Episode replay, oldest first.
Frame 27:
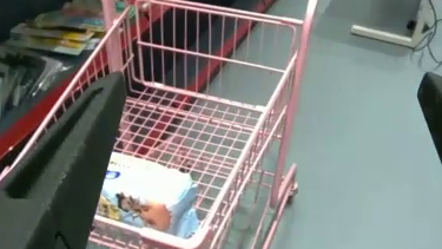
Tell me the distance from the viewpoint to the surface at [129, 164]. 57.1 centimeters
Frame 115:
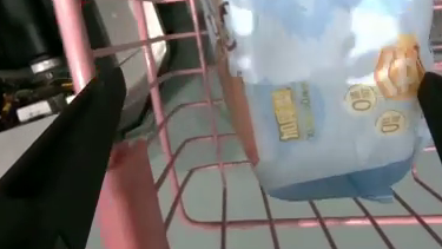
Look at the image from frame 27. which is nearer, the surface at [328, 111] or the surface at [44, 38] the surface at [44, 38]
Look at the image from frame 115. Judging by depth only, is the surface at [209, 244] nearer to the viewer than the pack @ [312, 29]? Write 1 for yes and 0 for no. 0
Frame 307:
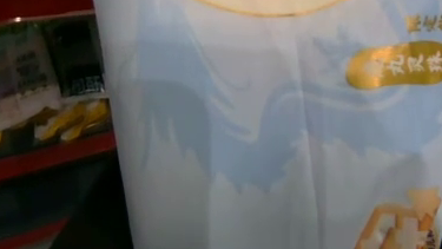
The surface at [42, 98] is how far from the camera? 63.2 centimeters
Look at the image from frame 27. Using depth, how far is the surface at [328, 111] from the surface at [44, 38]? 101.3 centimeters
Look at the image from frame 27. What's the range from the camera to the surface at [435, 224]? 117.1 centimeters
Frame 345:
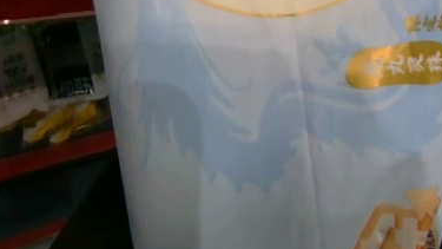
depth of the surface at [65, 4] 35.3 centimeters
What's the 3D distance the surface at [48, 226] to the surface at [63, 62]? 51.9 centimeters
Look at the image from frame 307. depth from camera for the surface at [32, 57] 65.3 centimeters
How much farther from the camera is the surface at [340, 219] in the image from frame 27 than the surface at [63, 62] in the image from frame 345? 54.6 centimeters
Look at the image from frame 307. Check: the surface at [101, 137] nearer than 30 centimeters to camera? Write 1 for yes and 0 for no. 0
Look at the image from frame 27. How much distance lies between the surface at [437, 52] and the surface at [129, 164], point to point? 162.0 centimeters
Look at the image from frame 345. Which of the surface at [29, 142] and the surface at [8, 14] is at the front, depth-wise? the surface at [8, 14]
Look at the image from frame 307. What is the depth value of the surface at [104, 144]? 71.7 centimeters
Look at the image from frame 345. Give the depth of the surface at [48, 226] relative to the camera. 99.1 centimeters
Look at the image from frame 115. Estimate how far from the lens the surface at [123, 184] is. 13.3 centimeters
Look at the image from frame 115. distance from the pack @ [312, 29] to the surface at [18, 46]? 63.8 centimeters
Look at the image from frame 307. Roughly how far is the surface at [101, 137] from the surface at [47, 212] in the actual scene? 41.3 centimeters
